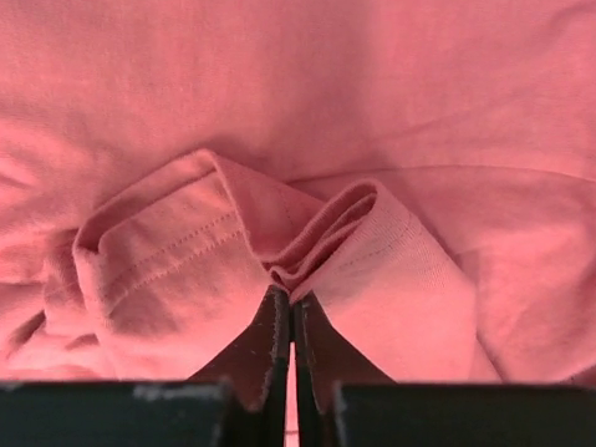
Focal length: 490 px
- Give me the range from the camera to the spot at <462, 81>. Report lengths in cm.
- 15 cm.
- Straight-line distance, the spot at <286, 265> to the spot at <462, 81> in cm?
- 8 cm.
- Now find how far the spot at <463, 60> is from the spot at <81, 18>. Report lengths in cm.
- 11 cm.
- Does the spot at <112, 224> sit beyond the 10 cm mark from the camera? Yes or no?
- Yes.
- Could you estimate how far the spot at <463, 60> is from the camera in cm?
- 14 cm.
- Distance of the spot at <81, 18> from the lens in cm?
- 13 cm.
